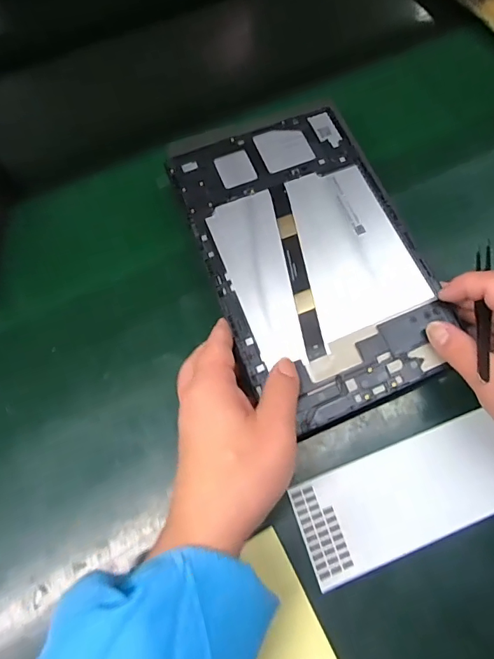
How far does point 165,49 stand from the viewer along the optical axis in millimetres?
924

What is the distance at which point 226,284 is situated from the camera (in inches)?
13.27

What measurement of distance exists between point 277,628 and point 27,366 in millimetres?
252

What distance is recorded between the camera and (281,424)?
26.3 centimetres

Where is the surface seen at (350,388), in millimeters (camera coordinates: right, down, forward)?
(70, 38, 306)

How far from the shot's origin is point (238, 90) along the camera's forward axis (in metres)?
0.975

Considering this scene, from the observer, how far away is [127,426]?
0.353m

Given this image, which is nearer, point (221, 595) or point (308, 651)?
point (221, 595)

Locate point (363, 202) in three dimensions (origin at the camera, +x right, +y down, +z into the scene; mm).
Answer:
(93, -102, 350)

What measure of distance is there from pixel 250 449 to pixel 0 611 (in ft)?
0.663

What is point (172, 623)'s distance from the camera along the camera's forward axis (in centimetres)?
21.4

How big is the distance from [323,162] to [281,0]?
27.07 inches

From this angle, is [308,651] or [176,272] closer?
[308,651]

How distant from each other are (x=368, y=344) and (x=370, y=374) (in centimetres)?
2.0

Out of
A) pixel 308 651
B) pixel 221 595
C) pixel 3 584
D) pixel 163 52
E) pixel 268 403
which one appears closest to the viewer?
pixel 221 595

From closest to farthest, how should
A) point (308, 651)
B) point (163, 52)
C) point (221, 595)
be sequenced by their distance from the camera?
point (221, 595) → point (308, 651) → point (163, 52)

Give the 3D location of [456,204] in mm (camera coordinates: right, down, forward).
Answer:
(190, -114, 390)

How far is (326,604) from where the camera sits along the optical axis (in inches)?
12.02

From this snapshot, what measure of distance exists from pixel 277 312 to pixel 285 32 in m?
0.801

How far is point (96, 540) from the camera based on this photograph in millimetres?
333

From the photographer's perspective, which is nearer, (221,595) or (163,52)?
(221,595)

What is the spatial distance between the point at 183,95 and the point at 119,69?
13.4 cm

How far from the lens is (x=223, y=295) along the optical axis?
335 mm
